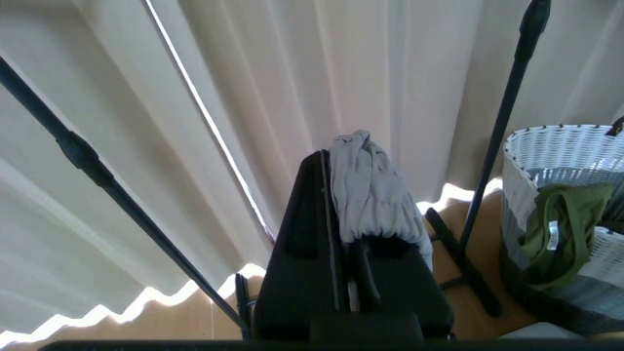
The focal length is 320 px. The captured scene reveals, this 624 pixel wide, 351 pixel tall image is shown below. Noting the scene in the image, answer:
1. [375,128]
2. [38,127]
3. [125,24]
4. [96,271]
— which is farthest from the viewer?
[96,271]

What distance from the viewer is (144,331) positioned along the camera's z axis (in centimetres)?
111.3

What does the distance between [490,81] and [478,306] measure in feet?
2.177

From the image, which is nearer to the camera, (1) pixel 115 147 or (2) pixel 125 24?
(2) pixel 125 24

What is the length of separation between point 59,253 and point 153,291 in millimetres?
357

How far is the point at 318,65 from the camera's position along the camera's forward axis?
676 millimetres

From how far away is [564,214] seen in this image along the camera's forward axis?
599 millimetres

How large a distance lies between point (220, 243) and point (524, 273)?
2.710 ft

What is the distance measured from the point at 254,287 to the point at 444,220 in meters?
0.729

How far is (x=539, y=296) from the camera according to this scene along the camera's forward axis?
2.761ft

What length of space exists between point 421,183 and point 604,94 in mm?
562

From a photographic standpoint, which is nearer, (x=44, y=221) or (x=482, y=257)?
(x=44, y=221)

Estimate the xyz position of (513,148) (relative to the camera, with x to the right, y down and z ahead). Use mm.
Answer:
(526, -62, 804)

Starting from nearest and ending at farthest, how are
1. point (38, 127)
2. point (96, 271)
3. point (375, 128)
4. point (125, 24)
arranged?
point (125, 24), point (38, 127), point (375, 128), point (96, 271)

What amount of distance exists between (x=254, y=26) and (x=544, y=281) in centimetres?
78.2

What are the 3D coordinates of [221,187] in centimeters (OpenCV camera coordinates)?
(-22.0, 3.7, 81.9)

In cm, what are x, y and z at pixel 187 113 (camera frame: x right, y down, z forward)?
(-24.0, -12.0, 63.9)

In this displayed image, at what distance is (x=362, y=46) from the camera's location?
0.645 metres

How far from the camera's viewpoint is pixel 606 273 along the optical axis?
647mm

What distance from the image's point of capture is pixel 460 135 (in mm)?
952

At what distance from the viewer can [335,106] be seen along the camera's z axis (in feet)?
2.522

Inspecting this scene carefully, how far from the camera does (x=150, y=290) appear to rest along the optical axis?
1.164 m

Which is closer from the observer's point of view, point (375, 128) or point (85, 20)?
point (85, 20)
